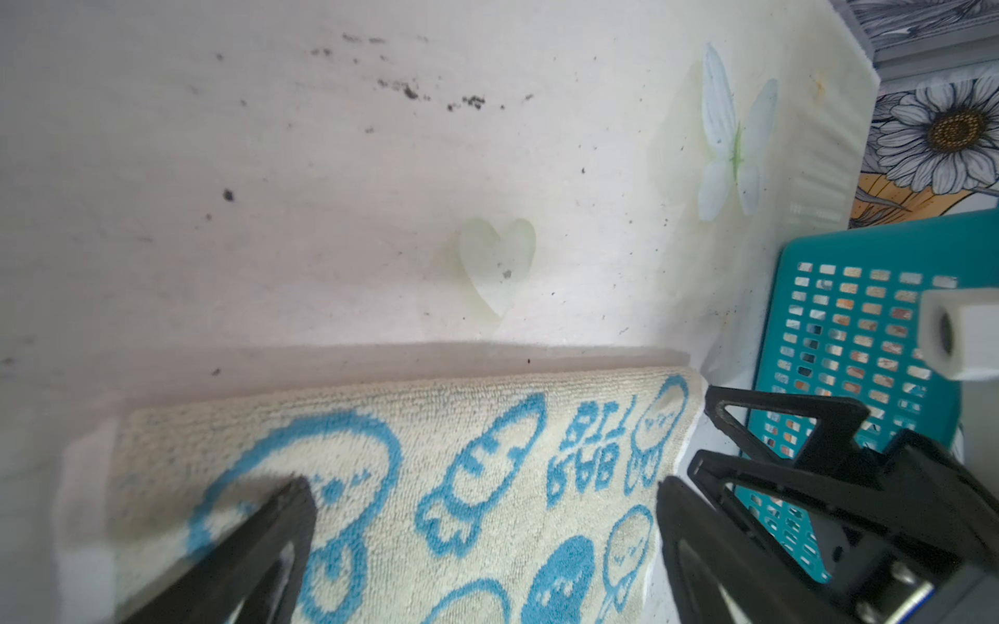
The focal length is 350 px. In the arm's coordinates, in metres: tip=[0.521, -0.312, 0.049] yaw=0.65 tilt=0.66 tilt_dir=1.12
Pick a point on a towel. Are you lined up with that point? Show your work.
Towel: pixel (484, 486)
Where the gripper would land if lowered straight down: (436, 452)
Gap right in the image ≈ 0.019 m
Gap up in the image ≈ -0.021 m
Image right, in the arm's axes = (cos(yaw), sin(yaw)) = (cos(0.65), sin(0.65)) = (0.796, 0.605)
Image up, in the arm's axes = (-sin(yaw), cos(yaw)) = (-0.605, 0.796)
Move = gap right × image right + gap up × image up = 0.019 × (0.796, 0.605) + (-0.021) × (-0.605, 0.796) = (0.028, -0.005) m
Goal = tip + move = (0.521, -0.312) + (0.028, -0.005) = (0.549, -0.317) m
Distance to move = √(0.028² + (-0.005)²) = 0.028 m
Lined up (within 0.02 m)? 0.028 ≥ 0.02, so no
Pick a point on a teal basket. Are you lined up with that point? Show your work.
Teal basket: pixel (851, 280)
Where the gripper would land if lowered straight down: (436, 452)
Gap right in the image ≈ 0.299 m
Gap up in the image ≈ 0.035 m
Image right, in the arm's axes = (cos(yaw), sin(yaw)) = (cos(0.65), sin(0.65)) = (0.796, 0.605)
Image up, in the arm's axes = (-sin(yaw), cos(yaw)) = (-0.605, 0.796)
Move = gap right × image right + gap up × image up = 0.299 × (0.796, 0.605) + 0.035 × (-0.605, 0.796) = (0.217, 0.209) m
Goal = tip + move = (0.521, -0.312) + (0.217, 0.209) = (0.738, -0.103) m
Distance to move = √(0.217² + 0.209²) = 0.301 m
Lined up (within 0.02 m)? 0.301 ≥ 0.02, so no
